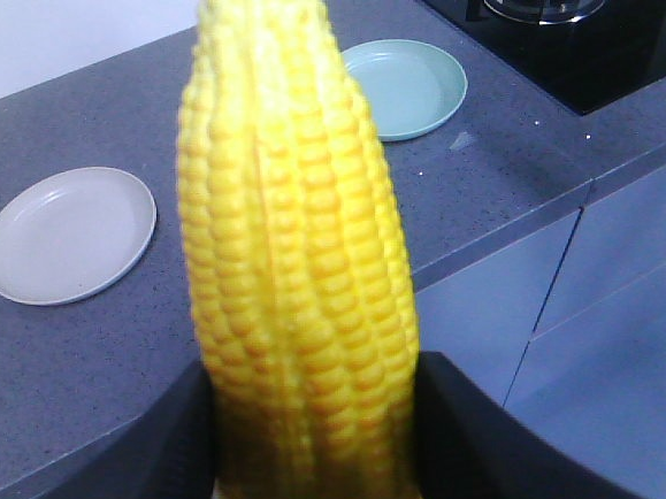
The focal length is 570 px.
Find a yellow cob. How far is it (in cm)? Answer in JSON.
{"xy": [297, 265], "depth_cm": 9.4}
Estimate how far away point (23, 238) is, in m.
0.66
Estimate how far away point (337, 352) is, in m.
0.10
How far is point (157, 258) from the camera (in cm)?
63.1
